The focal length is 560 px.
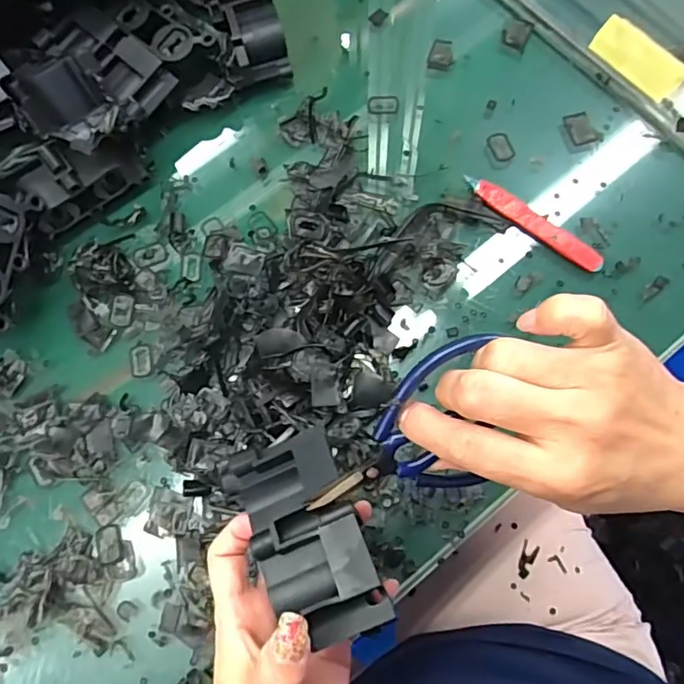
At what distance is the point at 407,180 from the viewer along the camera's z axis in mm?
436

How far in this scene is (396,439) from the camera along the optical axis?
0.247m

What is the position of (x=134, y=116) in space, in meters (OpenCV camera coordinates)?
(-0.155, -0.168, 0.420)

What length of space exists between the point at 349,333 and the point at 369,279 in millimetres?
42

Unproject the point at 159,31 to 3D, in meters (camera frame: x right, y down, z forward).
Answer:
(-0.138, -0.235, 0.425)

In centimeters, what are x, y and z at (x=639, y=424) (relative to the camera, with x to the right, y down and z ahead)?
(11.5, 3.2, 21.7)

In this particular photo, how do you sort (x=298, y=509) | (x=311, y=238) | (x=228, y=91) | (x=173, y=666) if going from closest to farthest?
(x=298, y=509)
(x=173, y=666)
(x=311, y=238)
(x=228, y=91)

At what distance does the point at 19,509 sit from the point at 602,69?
55.6 cm

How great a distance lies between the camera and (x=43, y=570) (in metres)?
0.359

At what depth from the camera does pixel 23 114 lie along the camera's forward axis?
39.0cm

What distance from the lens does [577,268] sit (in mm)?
418

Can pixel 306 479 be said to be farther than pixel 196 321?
No

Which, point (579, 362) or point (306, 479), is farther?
point (306, 479)

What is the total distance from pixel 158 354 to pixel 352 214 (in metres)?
0.177

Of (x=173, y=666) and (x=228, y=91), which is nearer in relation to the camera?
(x=173, y=666)

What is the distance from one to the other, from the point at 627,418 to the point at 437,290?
0.703 feet

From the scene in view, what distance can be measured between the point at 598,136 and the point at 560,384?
0.317 meters

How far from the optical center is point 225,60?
17.17 inches

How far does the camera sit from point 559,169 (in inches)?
17.28

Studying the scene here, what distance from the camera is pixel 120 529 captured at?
14.54 inches

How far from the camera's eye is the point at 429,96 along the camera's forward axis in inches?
18.15

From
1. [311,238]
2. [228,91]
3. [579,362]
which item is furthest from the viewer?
[228,91]

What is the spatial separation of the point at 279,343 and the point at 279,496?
0.406 feet
